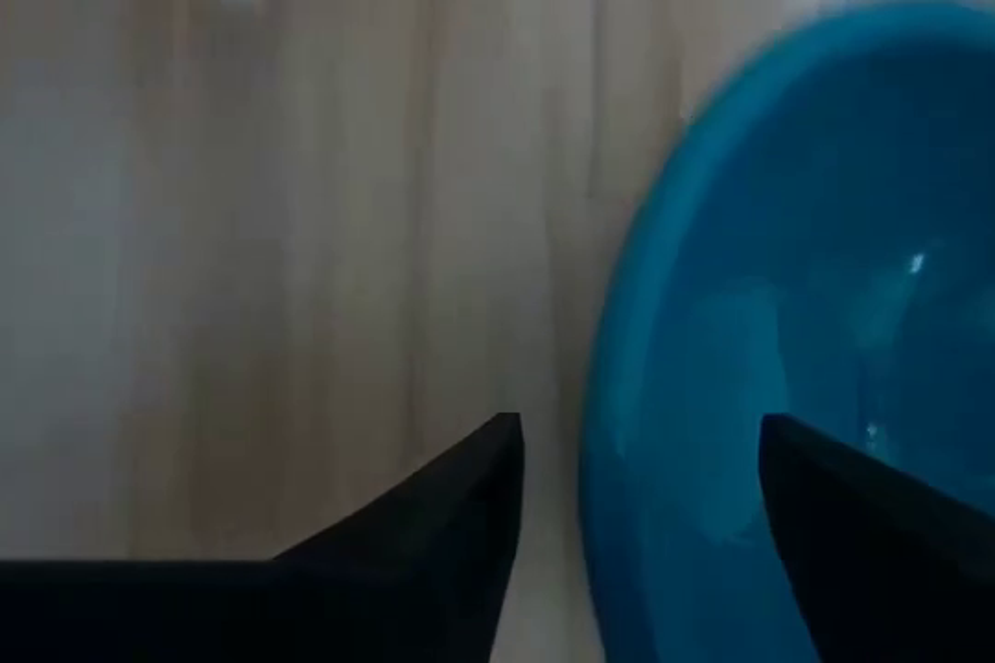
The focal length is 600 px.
Query: I need the distance between the fingertips and the blue bowl at <892, 267>.
(1) 4.9 cm
(2) 9.1 cm
(3) 16.9 cm
Result: (2)
